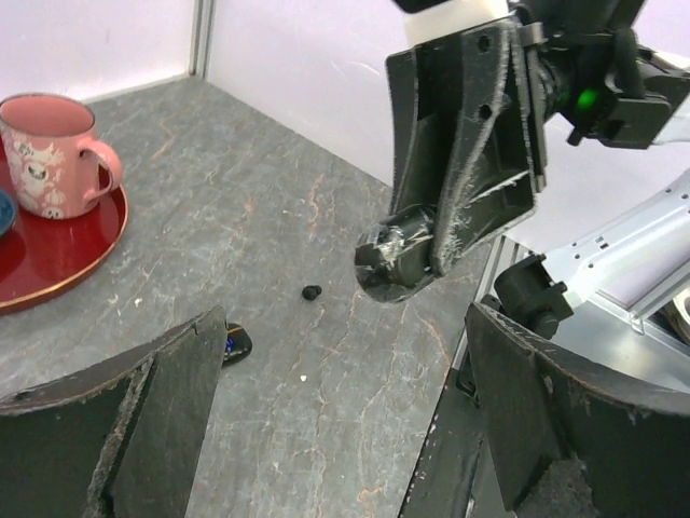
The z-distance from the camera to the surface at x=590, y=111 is 11.5 in.
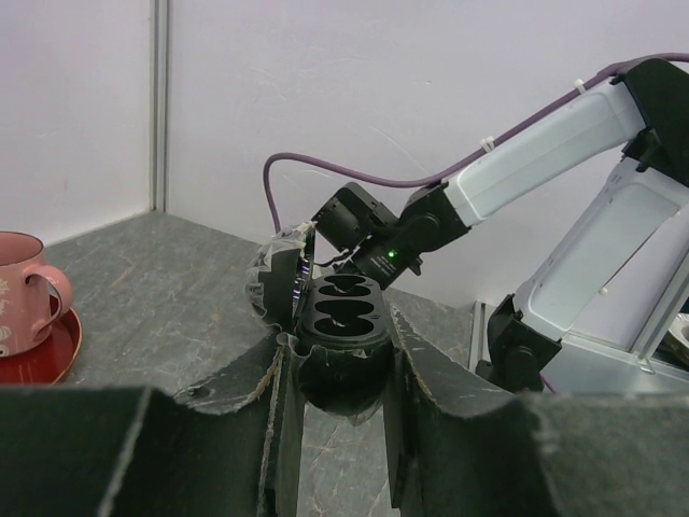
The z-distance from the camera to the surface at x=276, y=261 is 4.8 in.
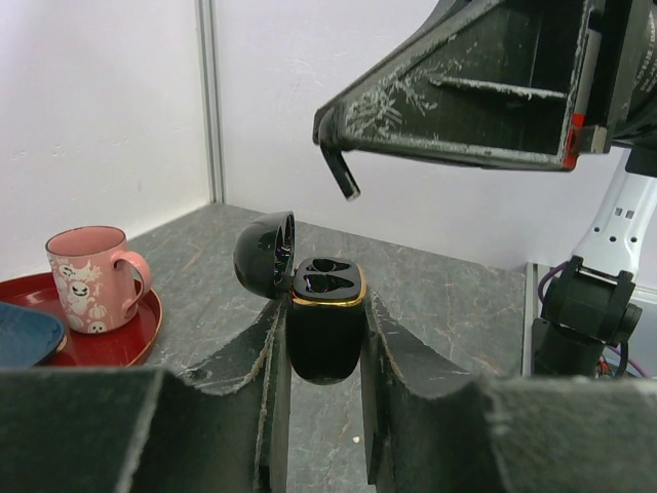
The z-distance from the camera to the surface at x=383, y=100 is 5.0 in.
